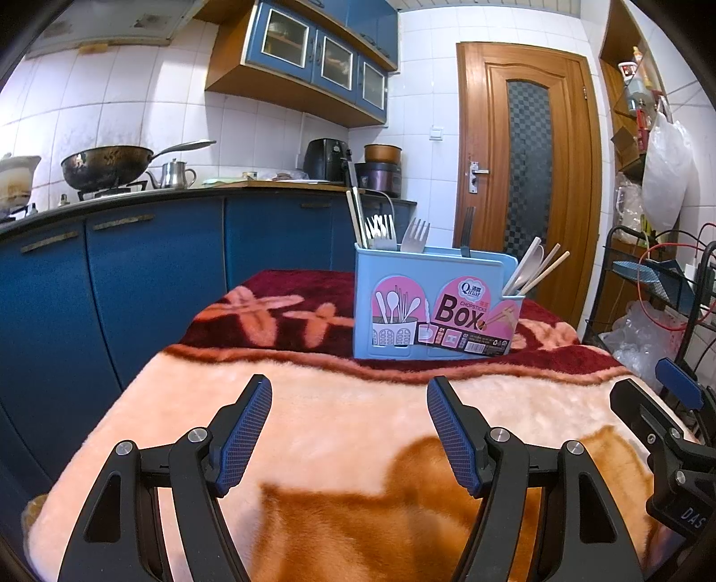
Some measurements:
**How far back from the lens is the spot at pixel <517, 254>?**
51.1 inches

**Which of the spot at pixel <222, 358> and the spot at pixel <581, 315> is at the greater distance from the camera?**
The spot at pixel <581, 315>

**Determine the distance from the spot at pixel <517, 254> to the spot at pixel <576, 239>.**
14.7 inches

**Can you see whether the spot at pixel <576, 239> or the spot at pixel <439, 188> is farther from the camera?**
The spot at pixel <439, 188>

**So which is further, the spot at pixel <333, 197> or the spot at pixel <561, 451>?**
The spot at pixel <333, 197>

**Can you estimate how far the spot at pixel <439, 188> is from the spot at pixel <561, 451>?**
65.6 inches

